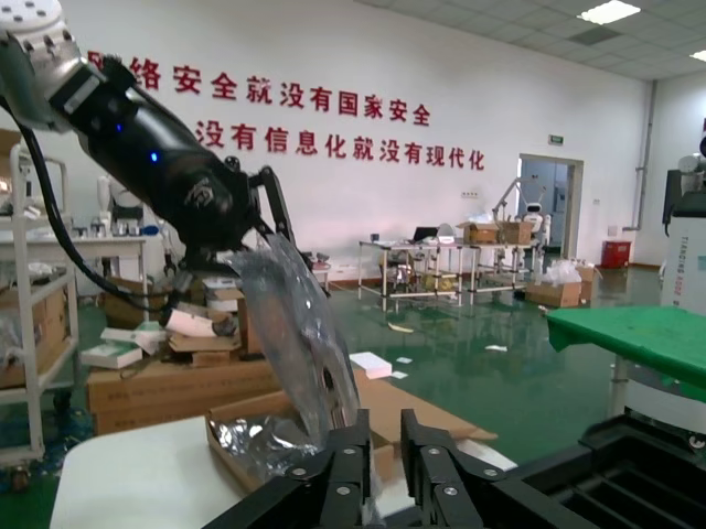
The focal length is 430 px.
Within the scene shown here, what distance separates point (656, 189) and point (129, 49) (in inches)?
288.52

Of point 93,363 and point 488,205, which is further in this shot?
point 488,205

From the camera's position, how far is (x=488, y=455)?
0.666m

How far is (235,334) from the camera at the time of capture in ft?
7.021

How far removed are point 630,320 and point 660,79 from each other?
699.5 cm

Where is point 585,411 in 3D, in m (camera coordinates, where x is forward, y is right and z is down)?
(2.378, 1.275, 0.803)

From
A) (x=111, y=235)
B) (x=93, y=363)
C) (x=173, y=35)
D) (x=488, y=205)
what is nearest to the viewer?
(x=93, y=363)

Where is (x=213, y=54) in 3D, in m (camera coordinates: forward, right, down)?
(4.582, -1.517, -2.274)

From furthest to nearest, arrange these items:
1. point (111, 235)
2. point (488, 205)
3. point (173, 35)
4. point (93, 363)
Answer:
point (488, 205) → point (173, 35) → point (111, 235) → point (93, 363)

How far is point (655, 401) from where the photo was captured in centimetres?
204.6

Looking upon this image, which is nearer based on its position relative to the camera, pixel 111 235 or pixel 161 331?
pixel 161 331

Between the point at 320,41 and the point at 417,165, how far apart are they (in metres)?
1.899

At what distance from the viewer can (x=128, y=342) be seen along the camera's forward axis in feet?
6.318

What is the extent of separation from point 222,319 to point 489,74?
17.425 ft

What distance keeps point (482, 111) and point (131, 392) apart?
221.40 inches

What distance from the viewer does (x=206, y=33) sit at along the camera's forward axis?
4530mm

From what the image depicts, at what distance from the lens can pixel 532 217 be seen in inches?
217.17

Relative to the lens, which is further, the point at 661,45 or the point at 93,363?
the point at 661,45

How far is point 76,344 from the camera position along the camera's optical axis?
2.232 meters

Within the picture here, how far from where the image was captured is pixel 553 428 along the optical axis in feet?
7.196

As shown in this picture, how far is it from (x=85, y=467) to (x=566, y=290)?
4.918m

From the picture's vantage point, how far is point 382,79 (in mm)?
5327

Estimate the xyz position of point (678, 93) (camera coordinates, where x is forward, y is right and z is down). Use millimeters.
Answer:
(6334, 4795, -2584)
